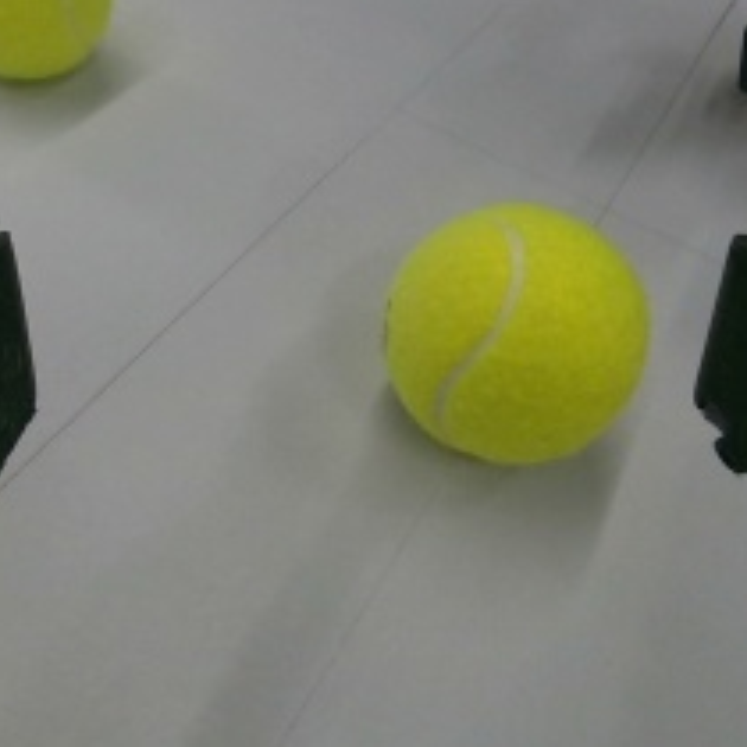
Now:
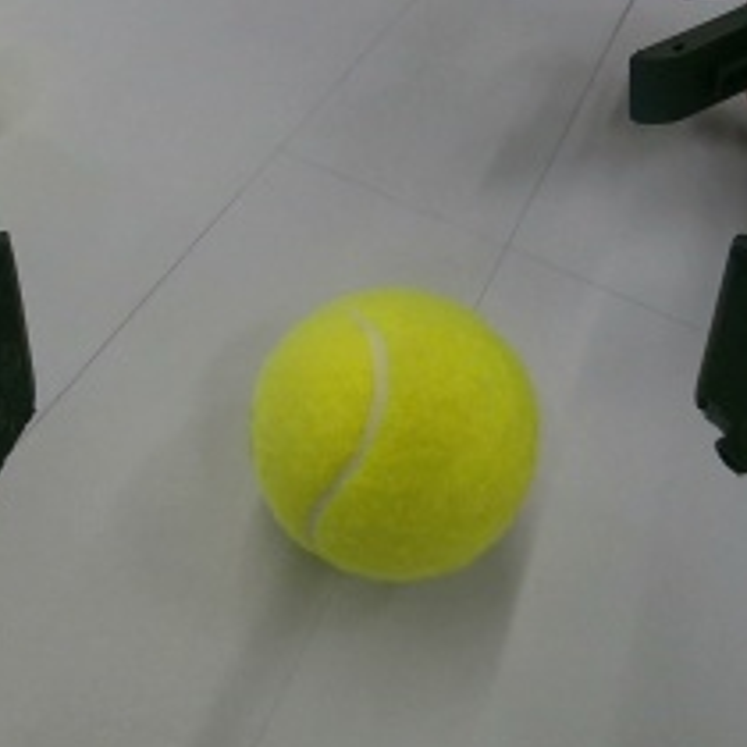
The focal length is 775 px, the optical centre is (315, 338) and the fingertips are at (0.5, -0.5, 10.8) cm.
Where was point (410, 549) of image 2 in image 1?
[532, 421]
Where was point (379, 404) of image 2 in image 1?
[515, 287]
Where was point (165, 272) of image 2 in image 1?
[291, 204]
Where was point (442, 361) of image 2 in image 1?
[572, 256]
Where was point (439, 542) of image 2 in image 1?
[558, 416]
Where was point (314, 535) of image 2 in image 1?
[443, 406]
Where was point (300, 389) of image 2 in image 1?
[444, 275]
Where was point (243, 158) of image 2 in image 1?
[363, 114]
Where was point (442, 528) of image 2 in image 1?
[563, 402]
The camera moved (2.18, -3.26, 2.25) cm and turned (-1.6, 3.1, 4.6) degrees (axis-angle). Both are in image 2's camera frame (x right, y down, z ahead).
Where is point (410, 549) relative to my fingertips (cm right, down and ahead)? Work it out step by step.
Same point in image 1: (532, 421)
Lens distortion: small
With the camera's turn undone = (532, 421) rotated by (1.6, -3.1, -4.6) degrees = (492, 383)
Parallax in y = 383 - 549 = -166 px
Pixels from centre = 383 - 338 = 45 px
Depth = (focal length · move down - pixels from centre · move ahead) / parallax = (775 · (-3.26) - 45 · 2.25) / (-166) = (-2526.5 - 101.25) / (-166) = -2627.75 / (-166) = 15.8 cm
Right of the camera = (x - centre x) · depth / focal length = (410 - 315) · 15.8 / 775 = 1.9 cm
Down from the camera = (y - centre y) · depth / focal length = (549 - 338) · 15.8 / 775 = 4.3 cm
From the fingertips = (right, down, depth) - fingertips = (1.9, 4.3, 15.8) - (0.5, -0.5, 10.8) = (1.4, 4.8, 5.0) cm
Would closing now pinch that exact spot? no
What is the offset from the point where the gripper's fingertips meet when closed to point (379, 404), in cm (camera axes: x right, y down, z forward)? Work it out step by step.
Same point in image 1: (515, 287)
Lens distortion: small
With the camera's turn undone = (515, 287) rotated by (1.6, -3.1, -4.6) degrees = (466, 252)
Parallax in y = 252 - 404 = -152 px
Pixels from centre = 252 - 338 = -86 px
Depth = (focal length · move down - pixels from centre · move ahead) / parallax = (775 · (-3.26) - (-86) · 2.25) / (-152) = (-2526.5 - (-193.5)) / (-152) = -2333 / (-152) = 15.3 cm
Right of the camera = (x - centre x) · depth / focal length = (379 - 315) · 15.3 / 775 = 1.3 cm
Down from the camera = (y - centre y) · depth / focal length = (404 - 338) · 15.3 / 775 = 1.3 cm
From the fingertips = (right, down, depth) - fingertips = (1.3, 1.3, 15.3) - (0.5, -0.5, 10.8) = (0.8, 1.8, 4.5) cm
Would closing now pinch that exact spot? no
